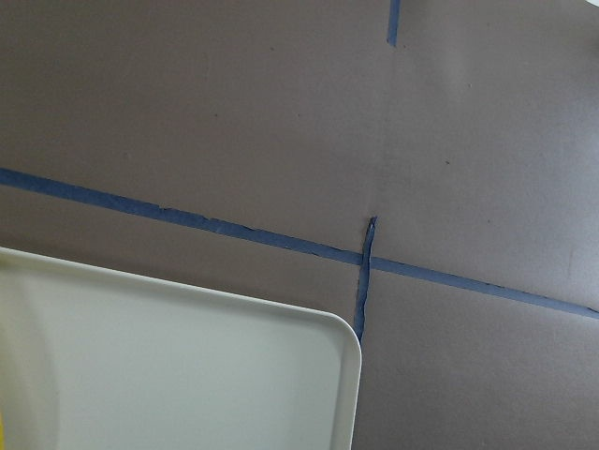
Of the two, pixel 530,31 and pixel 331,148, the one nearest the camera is pixel 331,148.
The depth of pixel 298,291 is 330 millimeters.
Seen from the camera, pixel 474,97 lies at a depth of 445 millimeters.
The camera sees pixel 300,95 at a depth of 357 millimeters.
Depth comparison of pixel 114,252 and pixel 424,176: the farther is pixel 424,176.
